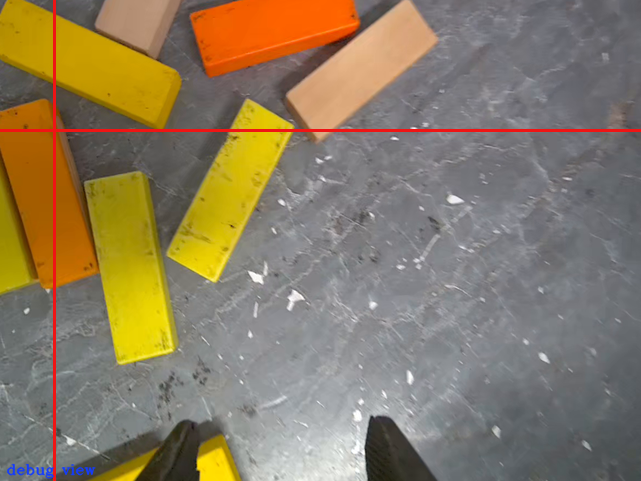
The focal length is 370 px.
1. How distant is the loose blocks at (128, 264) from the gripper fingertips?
Approx. 12.7cm.
